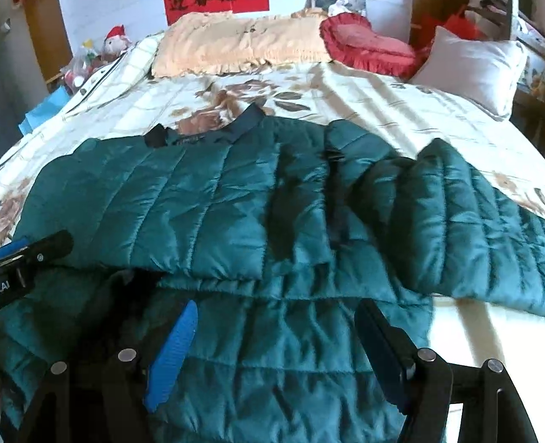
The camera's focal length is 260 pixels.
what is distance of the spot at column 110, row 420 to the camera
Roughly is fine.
Approx. 40 millimetres
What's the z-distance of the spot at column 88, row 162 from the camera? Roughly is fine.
Approx. 238 millimetres
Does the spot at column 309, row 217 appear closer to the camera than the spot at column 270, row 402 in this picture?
No
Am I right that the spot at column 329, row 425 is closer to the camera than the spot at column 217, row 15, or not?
Yes
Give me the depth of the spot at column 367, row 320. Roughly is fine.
Approx. 93 millimetres
